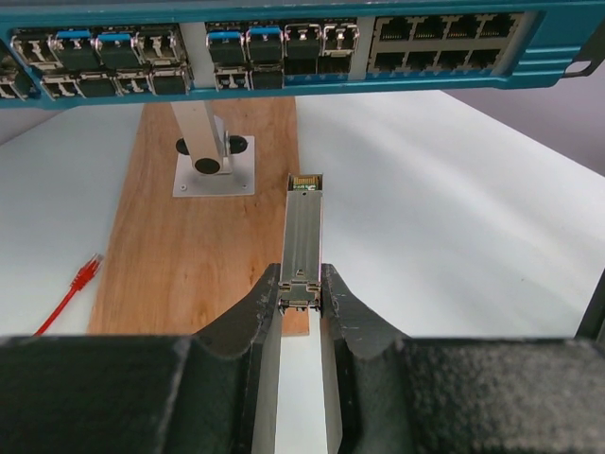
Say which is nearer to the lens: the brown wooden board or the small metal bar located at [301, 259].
The small metal bar
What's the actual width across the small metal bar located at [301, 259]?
1.3 cm
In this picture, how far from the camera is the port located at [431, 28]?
14.8 cm
